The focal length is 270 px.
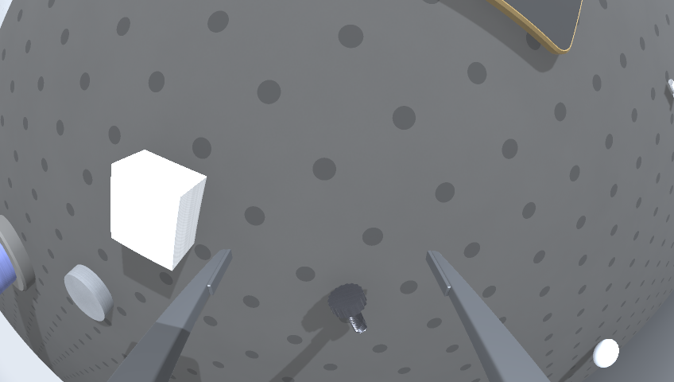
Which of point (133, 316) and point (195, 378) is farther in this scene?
point (195, 378)

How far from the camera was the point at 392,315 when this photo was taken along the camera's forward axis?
150 mm

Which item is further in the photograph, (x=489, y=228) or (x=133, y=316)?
(x=133, y=316)

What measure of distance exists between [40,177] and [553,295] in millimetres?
403

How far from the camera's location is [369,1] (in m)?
0.092

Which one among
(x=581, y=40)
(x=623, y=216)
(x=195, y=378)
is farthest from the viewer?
(x=195, y=378)

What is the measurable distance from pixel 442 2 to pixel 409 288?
5.69 inches

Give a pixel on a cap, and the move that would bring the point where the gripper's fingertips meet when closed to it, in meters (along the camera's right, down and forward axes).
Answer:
(89, 292), offset (-0.181, 0.049, 0.025)

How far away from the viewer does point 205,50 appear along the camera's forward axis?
0.098 metres

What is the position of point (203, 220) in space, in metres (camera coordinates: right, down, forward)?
(-0.068, 0.015, 0.127)

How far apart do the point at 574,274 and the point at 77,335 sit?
0.505 m

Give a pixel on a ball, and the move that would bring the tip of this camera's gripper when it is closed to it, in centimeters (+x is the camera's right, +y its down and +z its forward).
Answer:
(599, 349), offset (34.0, 17.7, 8.0)

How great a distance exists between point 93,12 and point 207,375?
0.278 metres

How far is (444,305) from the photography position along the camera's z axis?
0.488 ft

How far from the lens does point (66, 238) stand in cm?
13.4

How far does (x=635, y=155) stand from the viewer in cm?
11.3

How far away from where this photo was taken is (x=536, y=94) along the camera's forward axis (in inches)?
4.10

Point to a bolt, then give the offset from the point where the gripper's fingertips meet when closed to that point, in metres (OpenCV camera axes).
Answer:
[349, 305], offset (0.009, 0.029, 0.017)

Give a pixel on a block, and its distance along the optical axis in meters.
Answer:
(155, 206), 0.095 meters

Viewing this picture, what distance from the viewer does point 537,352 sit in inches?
7.23

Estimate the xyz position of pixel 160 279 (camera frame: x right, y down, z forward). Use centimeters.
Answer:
(-11.3, 5.7, 14.2)
